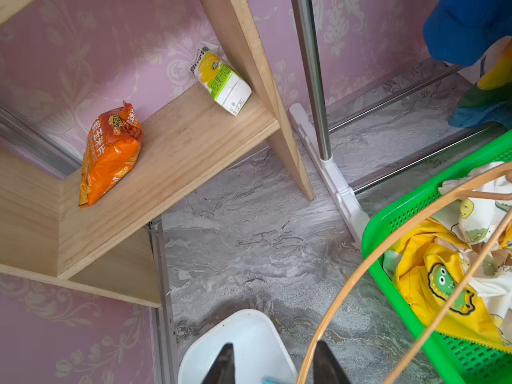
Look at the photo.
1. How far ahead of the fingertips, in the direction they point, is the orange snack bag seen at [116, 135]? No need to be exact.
Approx. 0.30 meters.
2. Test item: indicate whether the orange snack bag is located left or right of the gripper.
It's left for the orange snack bag.
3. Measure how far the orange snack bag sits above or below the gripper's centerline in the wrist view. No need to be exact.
Nudge it 0.02 meters up.
